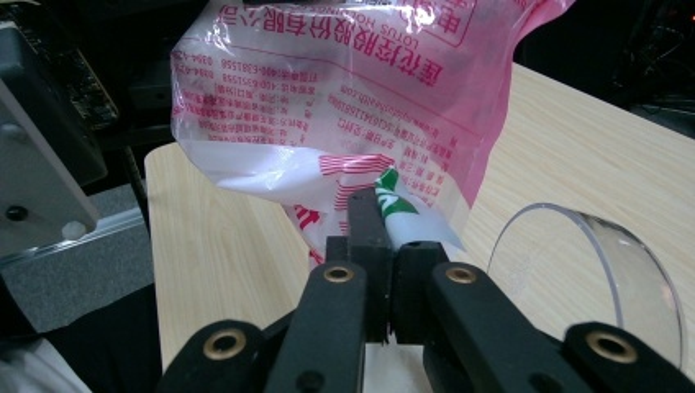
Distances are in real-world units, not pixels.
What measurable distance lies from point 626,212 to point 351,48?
1.169 ft

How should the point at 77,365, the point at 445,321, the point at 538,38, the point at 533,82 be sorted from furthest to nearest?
the point at 538,38, the point at 533,82, the point at 77,365, the point at 445,321

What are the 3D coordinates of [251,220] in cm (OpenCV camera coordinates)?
(-10.1, 2.6, 37.7)

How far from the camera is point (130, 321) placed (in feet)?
1.240

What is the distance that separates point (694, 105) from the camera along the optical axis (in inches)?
58.17

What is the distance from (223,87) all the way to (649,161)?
1.525ft

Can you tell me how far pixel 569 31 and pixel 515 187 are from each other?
50.73 inches

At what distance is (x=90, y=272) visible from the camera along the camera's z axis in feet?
3.612

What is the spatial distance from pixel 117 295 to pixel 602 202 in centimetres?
118.3

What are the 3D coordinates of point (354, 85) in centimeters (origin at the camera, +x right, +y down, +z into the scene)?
(0.3, -4.0, 12.8)

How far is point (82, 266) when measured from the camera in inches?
44.14

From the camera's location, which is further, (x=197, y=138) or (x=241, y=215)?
(x=241, y=215)

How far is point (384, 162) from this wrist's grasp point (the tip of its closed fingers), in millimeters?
34

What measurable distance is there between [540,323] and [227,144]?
10.29 inches

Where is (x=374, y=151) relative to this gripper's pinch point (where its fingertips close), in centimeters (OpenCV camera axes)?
(0.2, -2.4, 3.1)

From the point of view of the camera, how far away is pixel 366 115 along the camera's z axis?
0.445ft

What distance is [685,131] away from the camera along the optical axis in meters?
1.379

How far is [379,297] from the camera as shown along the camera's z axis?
3.22 inches

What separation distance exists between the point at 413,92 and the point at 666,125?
182.4 cm

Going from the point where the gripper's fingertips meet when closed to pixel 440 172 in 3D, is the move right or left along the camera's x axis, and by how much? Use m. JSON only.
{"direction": "right", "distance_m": 0.031}

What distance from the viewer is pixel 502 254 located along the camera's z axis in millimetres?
316

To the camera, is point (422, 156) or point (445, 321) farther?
point (422, 156)

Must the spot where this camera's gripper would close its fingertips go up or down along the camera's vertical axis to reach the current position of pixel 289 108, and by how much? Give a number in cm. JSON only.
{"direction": "up", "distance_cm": 3.9}

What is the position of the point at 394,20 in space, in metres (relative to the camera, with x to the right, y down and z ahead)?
(0.015, -0.056, 0.112)

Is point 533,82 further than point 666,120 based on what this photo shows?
No

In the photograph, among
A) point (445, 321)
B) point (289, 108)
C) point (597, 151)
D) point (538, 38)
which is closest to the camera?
point (445, 321)

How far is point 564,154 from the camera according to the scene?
412 mm
